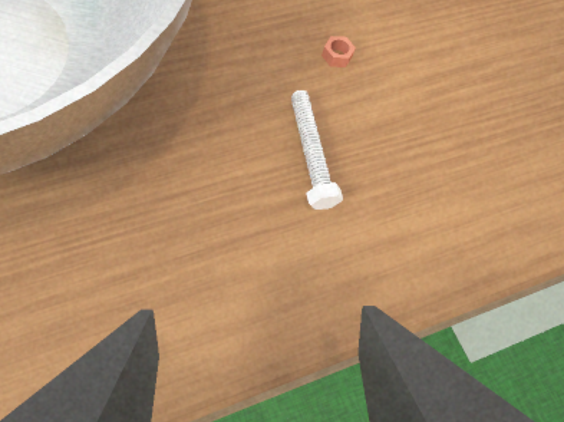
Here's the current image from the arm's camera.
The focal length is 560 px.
I need to know: is the nut at 340,46 nearer the camera than the bolt at 313,155 is? Write 1 for yes and 0 for no.
=> 0
At what distance from the camera does the spot at pixel 193,15 appear?
=> 20.1 cm, roughly.
The spot at pixel 484,83 or the spot at pixel 121,39, which one's closer?
=> The spot at pixel 121,39, it seems.
For this image, determine the depth of the spot at pixel 223,43.
=> 19.7 cm or so.
Measure the bolt at 313,155 to the nut at 340,46, straight line.
=> It's about 5.1 cm.
40 cm: is the spot at pixel 544,168 farther than that from the camera? Write 1 for yes and 0 for no.
=> 0
